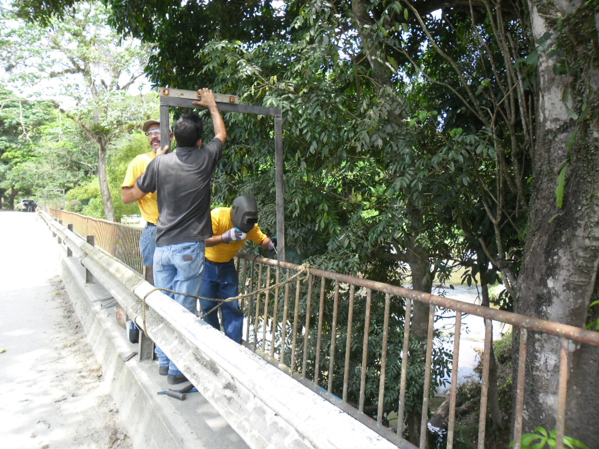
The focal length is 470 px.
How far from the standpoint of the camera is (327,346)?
19.4 ft

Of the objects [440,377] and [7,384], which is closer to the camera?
[7,384]

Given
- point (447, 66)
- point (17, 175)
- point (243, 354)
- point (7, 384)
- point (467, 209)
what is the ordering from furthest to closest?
1. point (17, 175)
2. point (447, 66)
3. point (467, 209)
4. point (7, 384)
5. point (243, 354)

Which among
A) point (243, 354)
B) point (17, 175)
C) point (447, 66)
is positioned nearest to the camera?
point (243, 354)

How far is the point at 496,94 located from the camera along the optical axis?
541 centimetres

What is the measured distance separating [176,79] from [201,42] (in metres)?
0.83

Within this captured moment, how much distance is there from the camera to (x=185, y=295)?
141 inches

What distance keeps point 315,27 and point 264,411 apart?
424 centimetres

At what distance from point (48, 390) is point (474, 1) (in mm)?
6125

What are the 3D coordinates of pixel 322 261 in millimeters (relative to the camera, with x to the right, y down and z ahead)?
(260, 422, 5461)

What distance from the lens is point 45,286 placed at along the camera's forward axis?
913 cm

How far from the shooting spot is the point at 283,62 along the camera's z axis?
5762 mm

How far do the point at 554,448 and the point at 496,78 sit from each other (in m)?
3.59

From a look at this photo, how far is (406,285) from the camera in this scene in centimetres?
1348

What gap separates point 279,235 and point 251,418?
253 centimetres

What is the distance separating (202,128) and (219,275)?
1.46m

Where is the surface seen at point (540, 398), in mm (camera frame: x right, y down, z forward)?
(1781, 1285, 3492)

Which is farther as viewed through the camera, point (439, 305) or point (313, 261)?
point (313, 261)

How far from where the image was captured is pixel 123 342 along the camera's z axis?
4328 millimetres

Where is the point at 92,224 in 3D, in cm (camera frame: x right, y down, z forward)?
(-474, 1, 1082)

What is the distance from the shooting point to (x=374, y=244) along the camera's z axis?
18.9 ft

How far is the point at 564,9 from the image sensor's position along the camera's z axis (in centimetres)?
342

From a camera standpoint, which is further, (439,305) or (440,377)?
(440,377)
